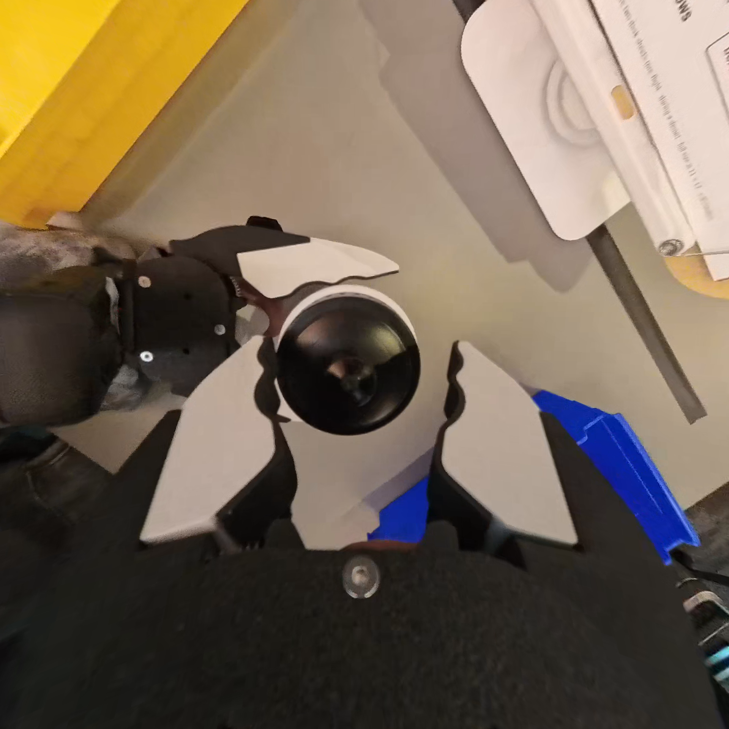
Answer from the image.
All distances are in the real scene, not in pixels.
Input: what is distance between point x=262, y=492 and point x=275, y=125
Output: 32.7 cm
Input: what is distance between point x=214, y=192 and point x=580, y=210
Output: 36.6 cm
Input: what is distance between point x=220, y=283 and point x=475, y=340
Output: 27.9 cm
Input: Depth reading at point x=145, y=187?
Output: 28.1 cm
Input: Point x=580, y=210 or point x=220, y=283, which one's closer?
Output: point x=220, y=283
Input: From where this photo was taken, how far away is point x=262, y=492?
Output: 6.6 cm
